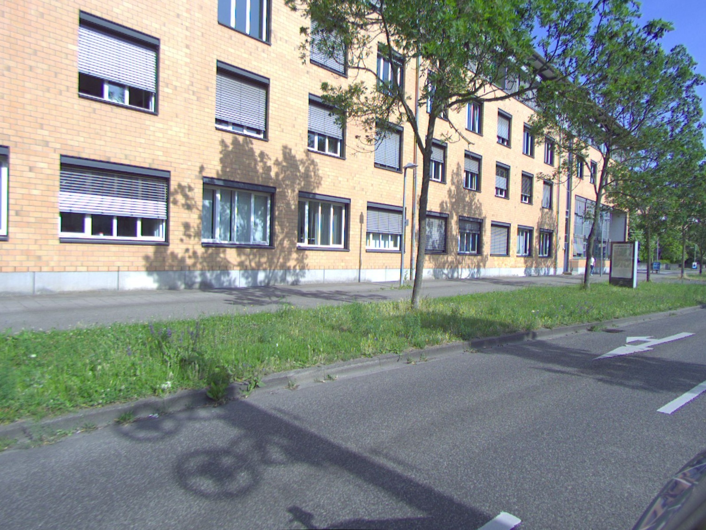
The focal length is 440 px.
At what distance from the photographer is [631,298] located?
50.7 ft

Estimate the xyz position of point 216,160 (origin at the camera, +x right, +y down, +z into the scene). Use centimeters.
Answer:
(-423, -310, 1339)

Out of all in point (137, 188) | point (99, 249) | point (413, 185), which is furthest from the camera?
point (413, 185)

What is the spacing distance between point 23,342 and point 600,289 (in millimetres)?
19975

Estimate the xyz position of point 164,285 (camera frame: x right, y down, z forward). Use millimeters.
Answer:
(-5425, 553, 12397)

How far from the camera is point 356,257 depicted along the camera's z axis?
1818 cm

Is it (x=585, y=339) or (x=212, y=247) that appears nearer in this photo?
(x=585, y=339)

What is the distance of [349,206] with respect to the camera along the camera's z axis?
1787 centimetres

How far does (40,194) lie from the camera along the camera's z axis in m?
10.1

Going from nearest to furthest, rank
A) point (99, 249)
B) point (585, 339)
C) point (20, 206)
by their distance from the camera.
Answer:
point (585, 339) → point (20, 206) → point (99, 249)

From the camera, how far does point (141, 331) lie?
20.4ft

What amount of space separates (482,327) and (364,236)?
10429 millimetres

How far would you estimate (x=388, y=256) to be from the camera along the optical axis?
19.7 m

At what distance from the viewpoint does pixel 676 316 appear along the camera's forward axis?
1283 cm

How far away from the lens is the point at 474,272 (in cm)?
2532

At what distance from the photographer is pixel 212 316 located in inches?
297

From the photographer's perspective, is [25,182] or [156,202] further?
[156,202]

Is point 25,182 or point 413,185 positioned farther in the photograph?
point 413,185

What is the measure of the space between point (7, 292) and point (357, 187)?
12215 mm

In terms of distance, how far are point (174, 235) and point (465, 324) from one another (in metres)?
8.67

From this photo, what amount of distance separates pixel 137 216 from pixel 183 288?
7.55 ft

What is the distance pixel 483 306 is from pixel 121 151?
34.0 ft

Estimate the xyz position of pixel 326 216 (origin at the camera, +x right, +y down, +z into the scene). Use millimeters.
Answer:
(-1070, -1911, 17736)
